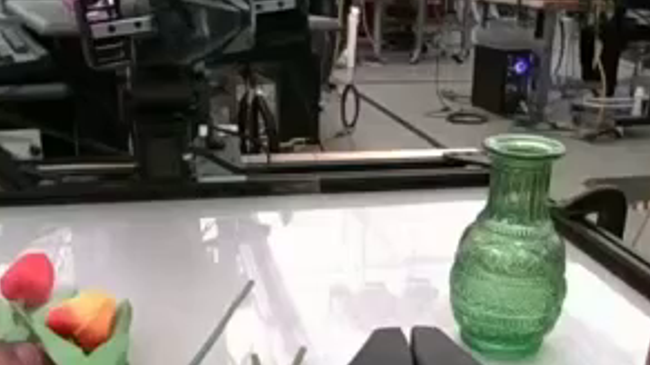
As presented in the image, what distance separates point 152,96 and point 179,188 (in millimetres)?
95

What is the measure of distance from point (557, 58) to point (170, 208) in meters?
4.491

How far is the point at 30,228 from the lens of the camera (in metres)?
0.628

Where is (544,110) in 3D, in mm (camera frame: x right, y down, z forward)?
(1431, -465, 4699)

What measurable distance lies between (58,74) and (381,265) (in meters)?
0.682

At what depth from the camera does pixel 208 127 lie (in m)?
0.787

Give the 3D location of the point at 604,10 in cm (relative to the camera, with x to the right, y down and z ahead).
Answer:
(173.6, -106.4, 450.4)

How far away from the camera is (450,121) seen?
4.309 m

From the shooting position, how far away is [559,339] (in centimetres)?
45.4

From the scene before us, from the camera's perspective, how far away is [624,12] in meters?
4.457

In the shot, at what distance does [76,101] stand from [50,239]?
49.8 centimetres

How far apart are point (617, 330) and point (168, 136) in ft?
1.555

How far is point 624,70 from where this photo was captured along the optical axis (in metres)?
4.782

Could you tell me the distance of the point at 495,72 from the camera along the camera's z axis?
15.461ft

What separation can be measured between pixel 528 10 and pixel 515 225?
4.654 m

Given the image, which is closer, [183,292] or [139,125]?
[183,292]

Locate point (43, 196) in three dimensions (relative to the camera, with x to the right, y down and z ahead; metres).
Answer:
(-0.277, 0.015, 0.713)

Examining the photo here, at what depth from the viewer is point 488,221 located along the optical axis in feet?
1.465

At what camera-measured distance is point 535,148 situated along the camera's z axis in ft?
1.425
